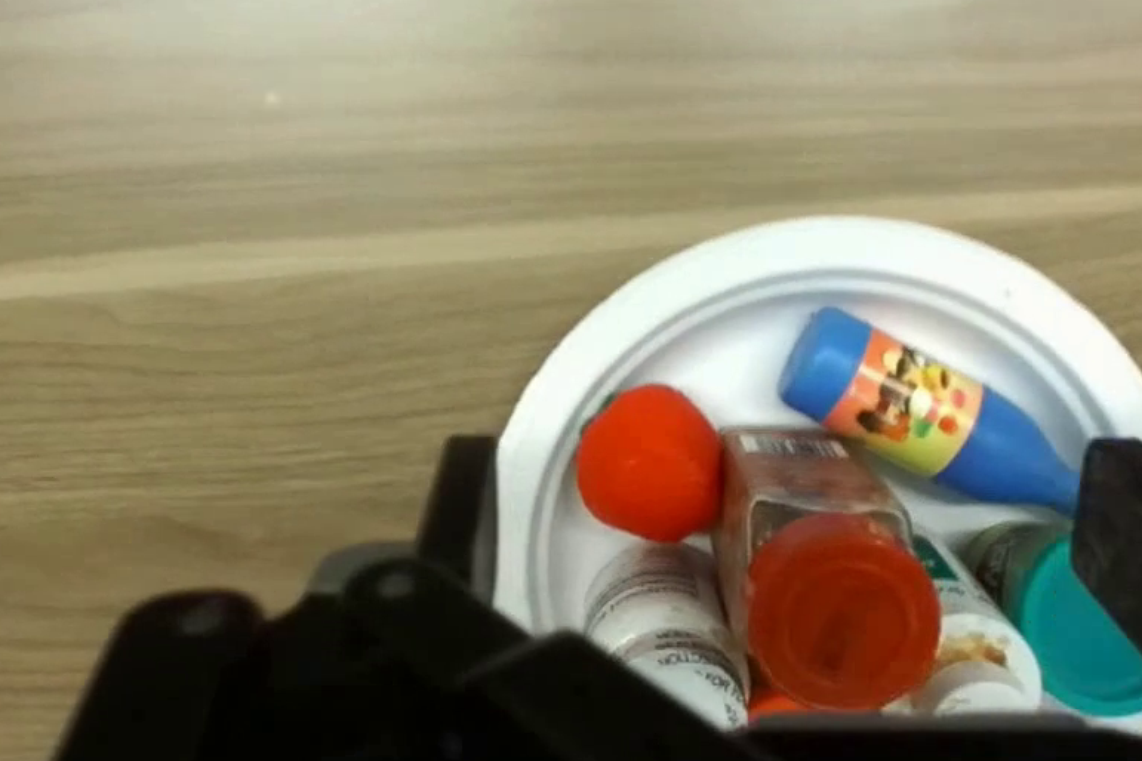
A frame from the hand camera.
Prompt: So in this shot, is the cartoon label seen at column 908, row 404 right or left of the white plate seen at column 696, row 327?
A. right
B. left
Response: A

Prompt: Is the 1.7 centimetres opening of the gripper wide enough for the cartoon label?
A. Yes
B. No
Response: B

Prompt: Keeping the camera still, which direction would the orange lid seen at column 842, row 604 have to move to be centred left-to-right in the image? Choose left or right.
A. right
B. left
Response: B

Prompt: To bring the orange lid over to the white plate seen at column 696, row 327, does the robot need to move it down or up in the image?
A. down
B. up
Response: B

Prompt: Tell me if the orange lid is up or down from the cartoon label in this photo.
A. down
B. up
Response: A

